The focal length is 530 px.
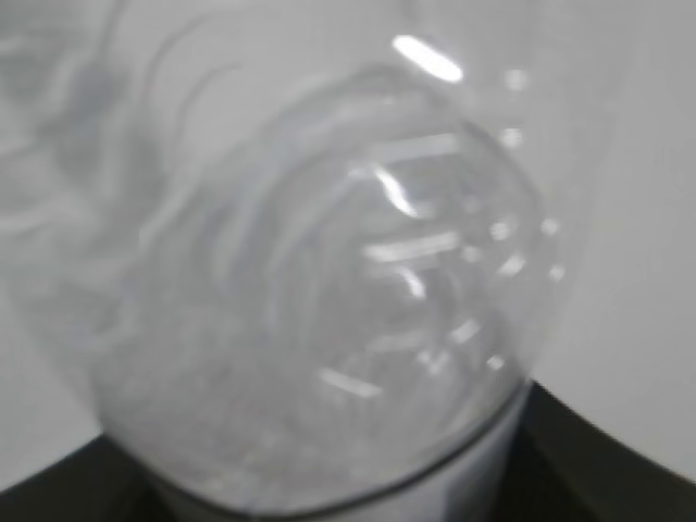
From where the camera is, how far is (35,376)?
0.800 feet

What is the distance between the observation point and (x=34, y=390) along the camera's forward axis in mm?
242

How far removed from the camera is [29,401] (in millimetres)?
240

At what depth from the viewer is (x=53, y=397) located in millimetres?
250

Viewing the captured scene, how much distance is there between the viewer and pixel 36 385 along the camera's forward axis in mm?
244
